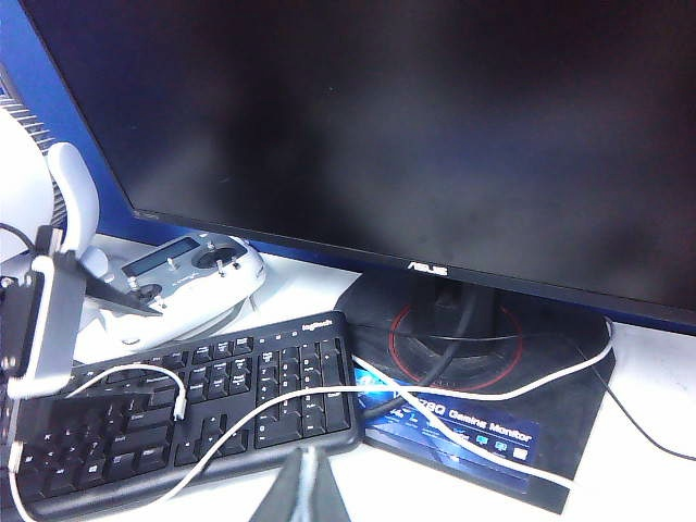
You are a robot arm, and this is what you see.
[request] whats closer to the camera the surface at (133, 45) or the keyboard located at (186, 408)
[reply] surface at (133, 45)
[request] whats closer to the camera the surface at (435, 258) or the surface at (4, 152)
[reply] surface at (435, 258)
[request] whats closer to the camera the surface at (529, 243) or the surface at (505, 81)
[reply] surface at (505, 81)
